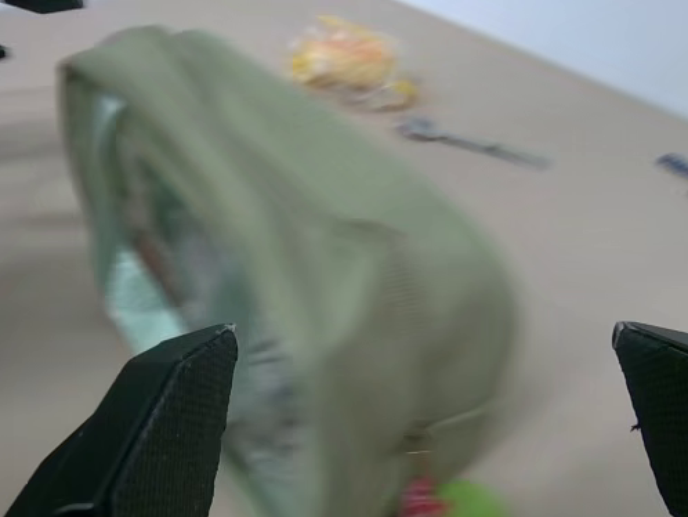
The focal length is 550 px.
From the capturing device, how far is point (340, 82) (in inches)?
21.50

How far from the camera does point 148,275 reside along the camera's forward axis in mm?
278

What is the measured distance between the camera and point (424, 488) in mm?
212

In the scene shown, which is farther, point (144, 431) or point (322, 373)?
point (322, 373)

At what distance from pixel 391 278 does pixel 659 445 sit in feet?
0.320

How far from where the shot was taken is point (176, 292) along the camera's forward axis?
0.259 m

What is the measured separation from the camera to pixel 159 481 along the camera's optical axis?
67 millimetres

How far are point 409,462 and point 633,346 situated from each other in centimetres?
12.8

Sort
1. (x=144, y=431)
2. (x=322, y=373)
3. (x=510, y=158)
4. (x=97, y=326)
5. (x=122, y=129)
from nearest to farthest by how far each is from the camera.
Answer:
(x=144, y=431) → (x=322, y=373) → (x=122, y=129) → (x=97, y=326) → (x=510, y=158)

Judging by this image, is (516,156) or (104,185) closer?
(104,185)

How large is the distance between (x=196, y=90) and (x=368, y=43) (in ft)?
1.215

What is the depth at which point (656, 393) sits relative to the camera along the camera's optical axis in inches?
3.29

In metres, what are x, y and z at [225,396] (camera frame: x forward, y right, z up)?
(0.095, -0.020, -0.024)

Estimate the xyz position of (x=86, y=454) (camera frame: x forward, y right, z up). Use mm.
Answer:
(62, -29, -22)

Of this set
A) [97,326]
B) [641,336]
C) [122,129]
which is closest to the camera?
[641,336]

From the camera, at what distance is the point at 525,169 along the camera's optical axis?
1.508 feet

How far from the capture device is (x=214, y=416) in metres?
0.089

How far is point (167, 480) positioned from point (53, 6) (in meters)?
0.363

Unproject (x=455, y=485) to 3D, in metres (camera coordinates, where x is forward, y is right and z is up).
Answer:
(0.220, 0.046, -0.095)

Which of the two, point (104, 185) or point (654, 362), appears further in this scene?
point (104, 185)

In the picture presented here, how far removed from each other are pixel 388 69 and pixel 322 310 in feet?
1.532

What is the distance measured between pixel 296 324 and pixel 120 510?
0.102 metres

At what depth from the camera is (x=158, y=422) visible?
0.068 m
